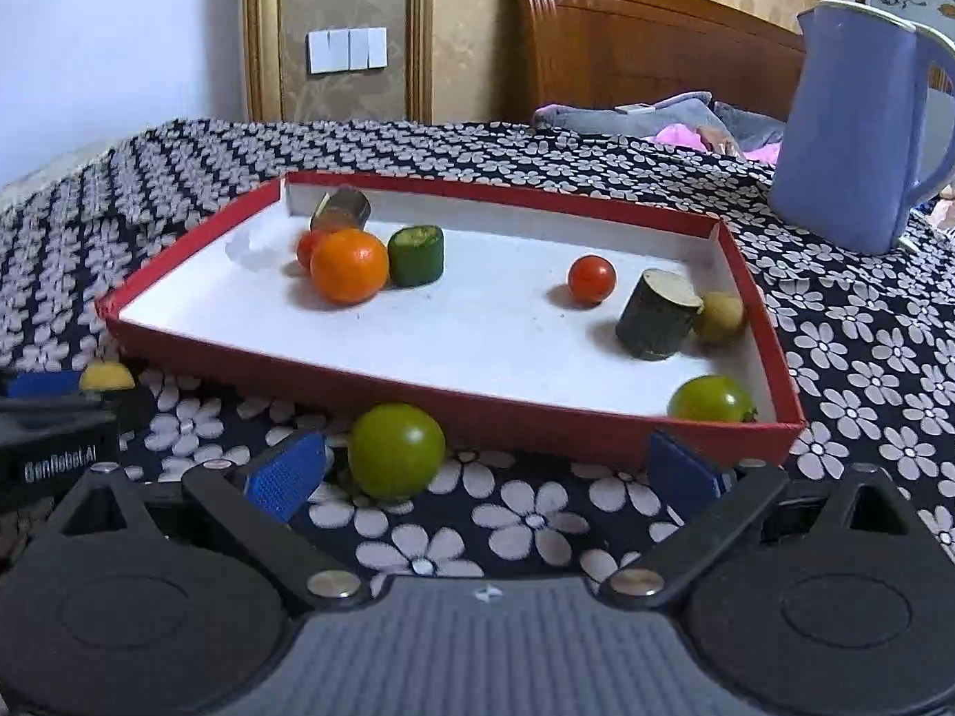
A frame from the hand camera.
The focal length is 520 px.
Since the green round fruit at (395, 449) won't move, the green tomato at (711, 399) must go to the left in the image to meet it.
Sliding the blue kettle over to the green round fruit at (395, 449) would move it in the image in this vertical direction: down.
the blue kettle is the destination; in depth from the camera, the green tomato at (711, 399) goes farther
